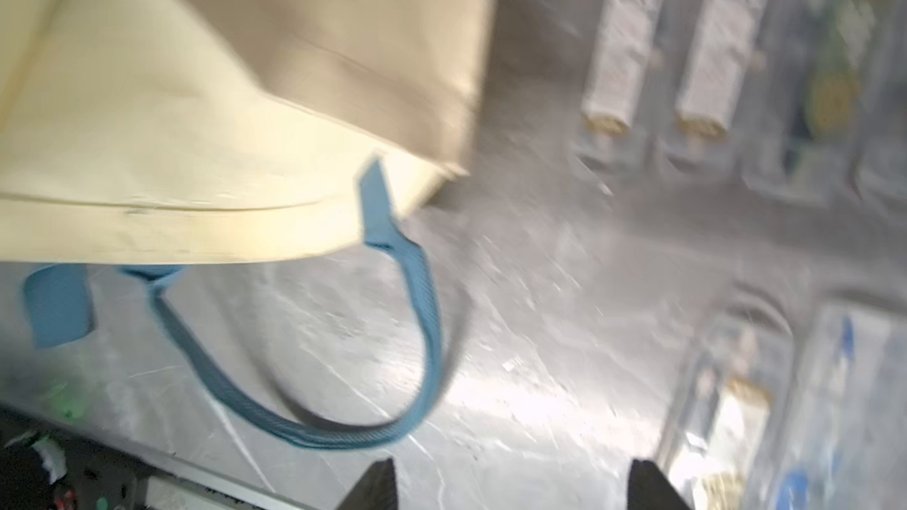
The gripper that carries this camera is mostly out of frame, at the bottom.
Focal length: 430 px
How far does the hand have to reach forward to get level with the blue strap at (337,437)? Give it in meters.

0.143 meters more.

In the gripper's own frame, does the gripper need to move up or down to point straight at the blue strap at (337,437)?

You'd move down.

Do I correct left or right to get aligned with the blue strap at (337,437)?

Left, no doubt.

